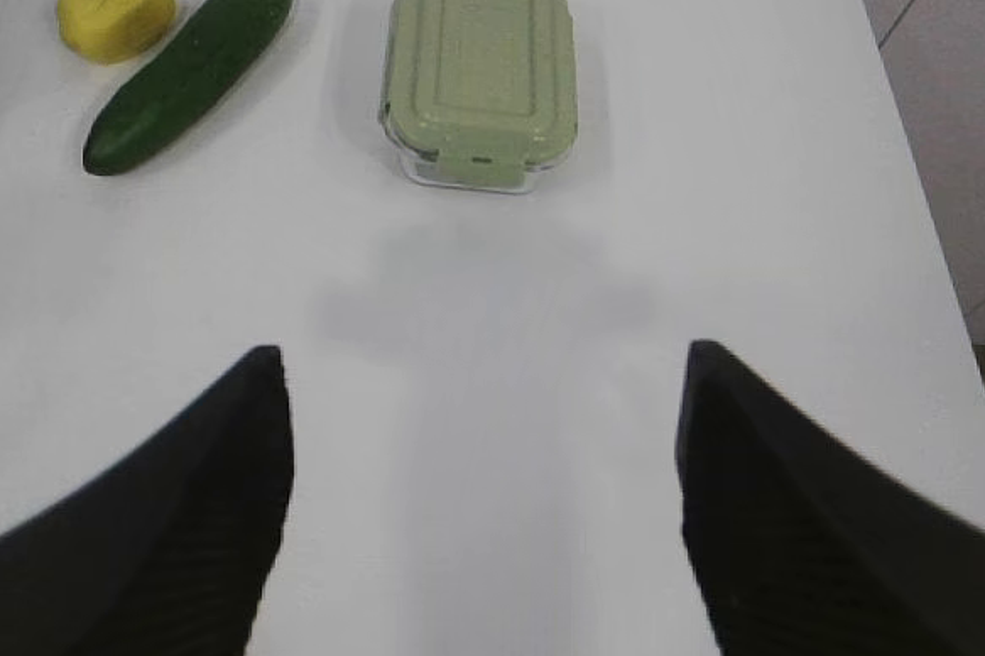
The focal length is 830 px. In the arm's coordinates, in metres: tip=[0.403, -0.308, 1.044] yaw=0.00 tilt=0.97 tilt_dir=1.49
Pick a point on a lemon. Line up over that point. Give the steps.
Lemon: at (117, 12)
Where the gripper would land: (389, 619)
Error right in the picture ≈ -0.169 m
Error up in the picture ≈ 0.309 m
Picture right, in the arm's axes = (cos(yaw), sin(yaw)) = (cos(0.00), sin(0.00)) = (1.000, 0.000)
Picture up, in the arm's axes = (-sin(yaw), cos(yaw)) = (0.000, 1.000)
Move = error right · picture right + error up · picture up = -0.169 · (1.000, 0.000) + 0.309 · (0.000, 1.000) = (-0.169, 0.309) m
New position = tip + move = (0.403, -0.308) + (-0.169, 0.309) = (0.234, 0.001) m
Length of the move = √((-0.169)² + 0.309²) = 0.352 m
Lined up already (within 0.02 m)? 0.352 ≥ 0.02, so no
